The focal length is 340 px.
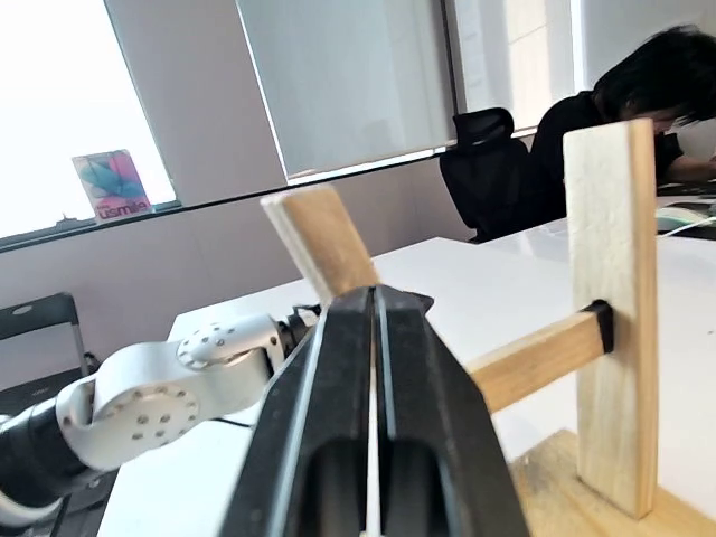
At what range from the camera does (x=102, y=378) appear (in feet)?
0.717

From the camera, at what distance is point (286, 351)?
26.2 centimetres

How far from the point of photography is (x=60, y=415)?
205 millimetres

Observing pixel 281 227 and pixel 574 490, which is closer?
pixel 281 227

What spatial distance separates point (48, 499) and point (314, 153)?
1775 millimetres

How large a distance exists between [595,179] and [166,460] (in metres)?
0.415

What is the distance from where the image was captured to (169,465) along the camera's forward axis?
327mm

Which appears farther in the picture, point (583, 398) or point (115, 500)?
point (115, 500)

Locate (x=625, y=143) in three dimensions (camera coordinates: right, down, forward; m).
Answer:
(0.113, -0.061, 0.145)

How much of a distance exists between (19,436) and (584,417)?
345 millimetres

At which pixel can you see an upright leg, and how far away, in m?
[622,246], 0.159 m

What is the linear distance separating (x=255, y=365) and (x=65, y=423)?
4.46 inches

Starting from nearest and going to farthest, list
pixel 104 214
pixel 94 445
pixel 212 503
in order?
pixel 94 445
pixel 212 503
pixel 104 214

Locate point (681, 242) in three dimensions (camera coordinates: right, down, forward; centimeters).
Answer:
(56.7, -7.7, 59.9)

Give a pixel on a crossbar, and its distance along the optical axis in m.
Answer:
(536, 357), 0.159 m

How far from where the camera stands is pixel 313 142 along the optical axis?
5.799 feet

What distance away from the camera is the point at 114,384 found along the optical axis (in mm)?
209

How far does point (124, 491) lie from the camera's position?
0.994ft

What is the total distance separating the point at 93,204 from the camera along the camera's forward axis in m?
1.378
